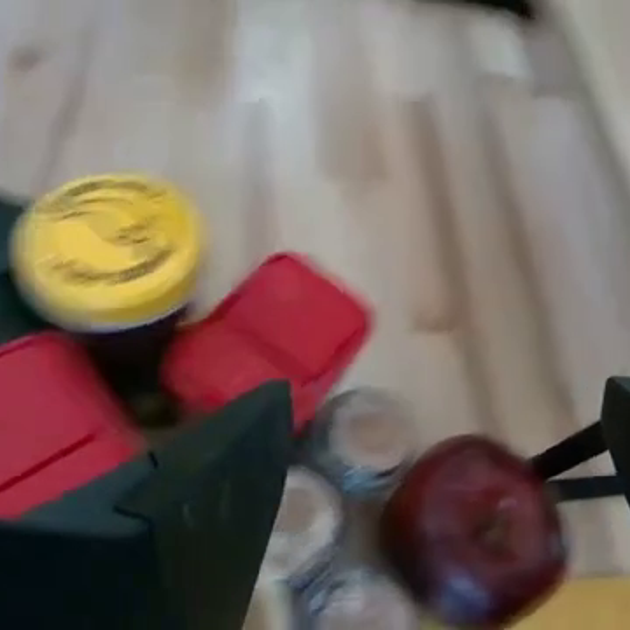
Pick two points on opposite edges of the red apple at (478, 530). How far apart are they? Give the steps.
Real size ≈ 6.0 cm
Opposite edges: (408, 587), (542, 480)
Apparent size = sqrt((542 - 408)^2 + (587 - 480)^2) = 171 px
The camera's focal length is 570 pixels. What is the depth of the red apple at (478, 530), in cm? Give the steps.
Depth = focal length * real size / apparent size = 570 * 6.0 / 171 = 20.0 cm
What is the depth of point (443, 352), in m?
0.303
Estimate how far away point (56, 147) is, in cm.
29.3
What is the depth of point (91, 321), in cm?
15.5
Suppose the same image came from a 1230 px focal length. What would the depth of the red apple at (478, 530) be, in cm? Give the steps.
Depth = focal length * real size / apparent size = 1230 * 6.0 / 171 = 43.2 cm
